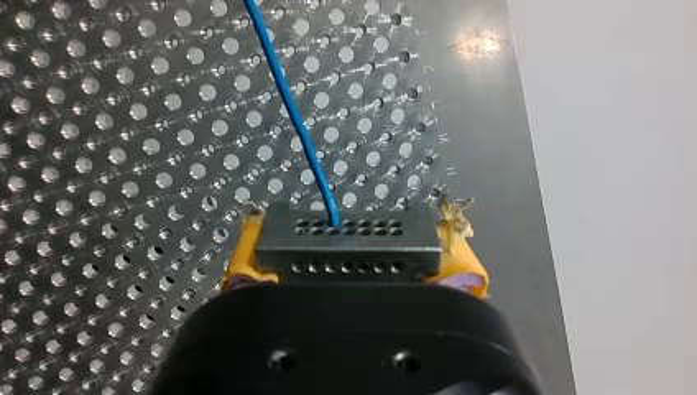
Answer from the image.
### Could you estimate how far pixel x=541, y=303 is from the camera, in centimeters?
32 cm

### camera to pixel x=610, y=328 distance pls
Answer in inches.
13 in

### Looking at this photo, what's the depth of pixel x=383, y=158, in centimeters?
29 cm

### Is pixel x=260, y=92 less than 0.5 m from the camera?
Yes

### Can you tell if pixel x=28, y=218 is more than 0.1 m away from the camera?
Yes

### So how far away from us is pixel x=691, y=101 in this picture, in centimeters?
30 cm

